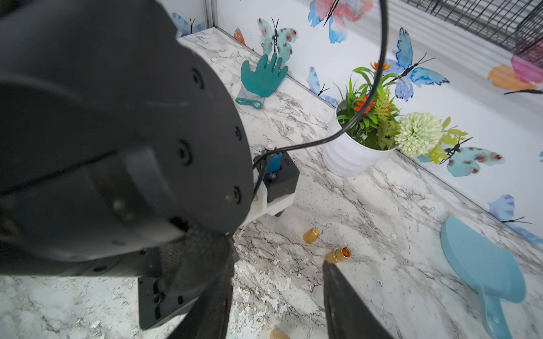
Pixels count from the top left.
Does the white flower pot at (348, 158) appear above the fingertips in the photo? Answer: yes
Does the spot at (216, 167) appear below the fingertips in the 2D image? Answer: no
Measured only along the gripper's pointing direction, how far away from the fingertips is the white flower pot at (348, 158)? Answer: 0.261 meters
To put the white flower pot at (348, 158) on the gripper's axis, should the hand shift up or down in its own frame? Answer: down
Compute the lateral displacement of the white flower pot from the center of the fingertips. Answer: right: 0.136 meters
